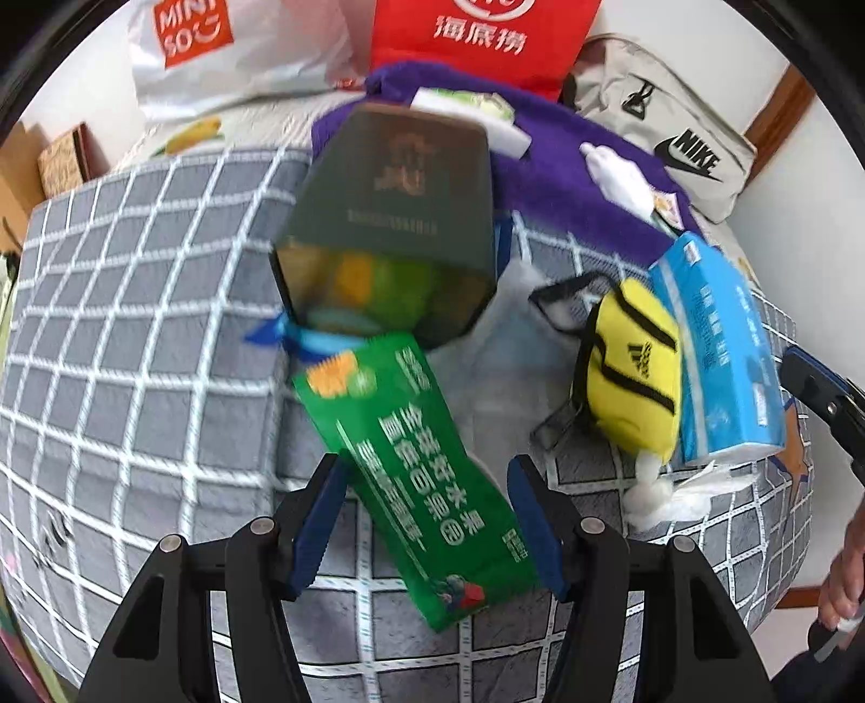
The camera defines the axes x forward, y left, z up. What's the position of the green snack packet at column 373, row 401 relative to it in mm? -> (131, 21, -10)
